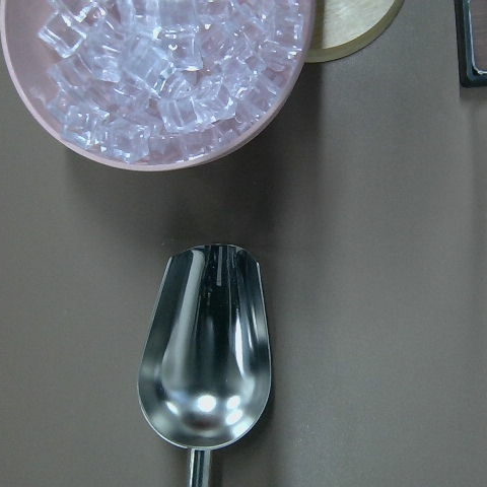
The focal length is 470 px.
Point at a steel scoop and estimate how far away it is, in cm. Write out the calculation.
Position in the image: (206, 350)
Edges: (141, 365), (271, 365)
Size in pixels = 271 - 141 = 130 px
Real size ≈ 9.6 cm
Depth = focal length × real size / size in pixels = 470 × 9.6 / 130 = 34.7 cm
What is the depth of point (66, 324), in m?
0.385
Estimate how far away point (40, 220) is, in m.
0.388
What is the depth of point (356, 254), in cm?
36.8
